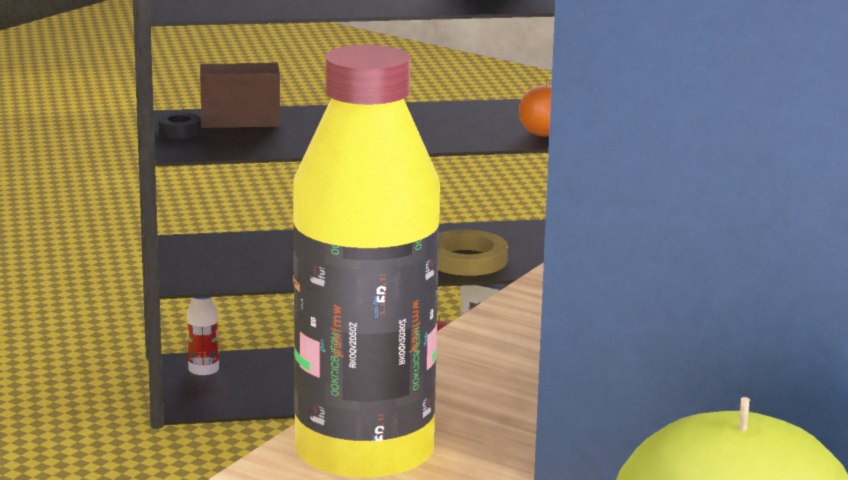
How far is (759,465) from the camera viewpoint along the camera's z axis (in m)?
0.596

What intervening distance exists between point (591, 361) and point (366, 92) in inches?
4.88

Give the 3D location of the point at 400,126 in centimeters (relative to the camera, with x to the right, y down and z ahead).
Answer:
(-0.8, -4.0, 70.1)

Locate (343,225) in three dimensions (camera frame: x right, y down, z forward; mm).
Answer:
(-28, -5, 698)

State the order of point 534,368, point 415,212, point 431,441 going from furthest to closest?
point 534,368 > point 431,441 > point 415,212

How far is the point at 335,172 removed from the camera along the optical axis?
2.288 feet

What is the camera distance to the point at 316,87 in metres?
4.195

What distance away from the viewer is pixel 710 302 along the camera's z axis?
2.218 feet

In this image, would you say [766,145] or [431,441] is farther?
[431,441]

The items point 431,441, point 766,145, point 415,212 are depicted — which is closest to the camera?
point 766,145

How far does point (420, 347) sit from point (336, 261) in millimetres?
48

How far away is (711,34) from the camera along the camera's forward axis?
645 millimetres

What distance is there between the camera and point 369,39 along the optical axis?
4.542 metres

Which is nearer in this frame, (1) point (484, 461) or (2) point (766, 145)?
(2) point (766, 145)

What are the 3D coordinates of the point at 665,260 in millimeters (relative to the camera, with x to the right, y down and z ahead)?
(82, 7, 679)

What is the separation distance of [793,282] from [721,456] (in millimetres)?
85

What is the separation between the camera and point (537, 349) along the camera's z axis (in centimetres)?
84.1

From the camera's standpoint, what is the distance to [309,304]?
71.8cm

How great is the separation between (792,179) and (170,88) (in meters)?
3.593

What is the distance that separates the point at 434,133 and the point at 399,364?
6.626ft

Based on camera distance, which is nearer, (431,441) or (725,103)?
(725,103)

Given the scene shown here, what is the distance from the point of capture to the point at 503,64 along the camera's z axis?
437.8 cm

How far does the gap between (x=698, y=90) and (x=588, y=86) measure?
39 millimetres
